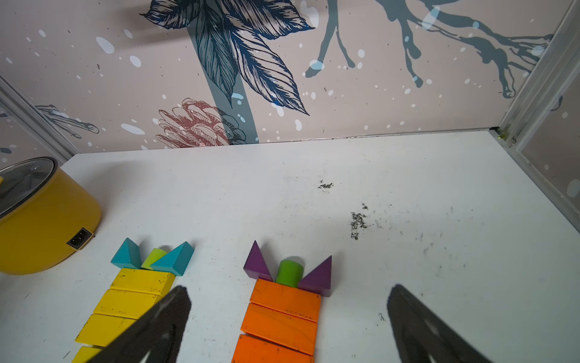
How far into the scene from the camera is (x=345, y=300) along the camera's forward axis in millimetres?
260

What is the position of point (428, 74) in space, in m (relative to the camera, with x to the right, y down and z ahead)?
(0.279, -0.195, 0.405)

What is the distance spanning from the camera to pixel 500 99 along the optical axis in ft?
1.360

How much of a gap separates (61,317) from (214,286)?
0.770 ft

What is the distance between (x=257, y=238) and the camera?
34.0 cm

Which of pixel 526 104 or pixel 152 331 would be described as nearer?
pixel 152 331

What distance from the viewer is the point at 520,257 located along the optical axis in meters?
0.264

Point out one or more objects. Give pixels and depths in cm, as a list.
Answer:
- green cylinder [289, 272]: 27.9 cm

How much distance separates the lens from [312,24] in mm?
379

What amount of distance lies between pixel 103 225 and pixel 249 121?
37.5 cm

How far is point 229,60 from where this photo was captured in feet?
1.437

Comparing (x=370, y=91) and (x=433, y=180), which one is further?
(x=370, y=91)

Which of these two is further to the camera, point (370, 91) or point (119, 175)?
point (119, 175)

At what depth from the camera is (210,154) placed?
52.6cm

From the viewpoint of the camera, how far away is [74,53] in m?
0.464

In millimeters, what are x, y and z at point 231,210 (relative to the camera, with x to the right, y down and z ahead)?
(-108, 55, 389)

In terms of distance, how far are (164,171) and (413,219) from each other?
0.542m

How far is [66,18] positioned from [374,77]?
0.647 metres
